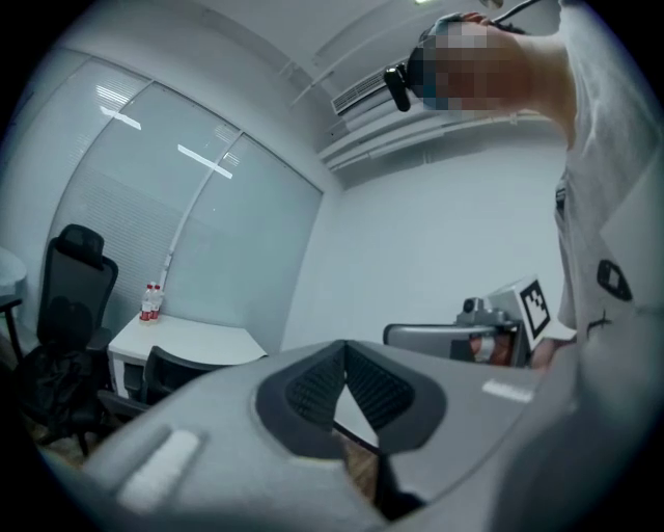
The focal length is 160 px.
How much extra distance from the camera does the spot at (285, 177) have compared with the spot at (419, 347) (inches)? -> about 46.9 inches
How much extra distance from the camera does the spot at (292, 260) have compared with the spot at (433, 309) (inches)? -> about 22.2 inches
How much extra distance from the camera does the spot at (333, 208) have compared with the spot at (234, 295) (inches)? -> about 26.0 inches
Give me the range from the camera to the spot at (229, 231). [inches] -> about 39.8 inches
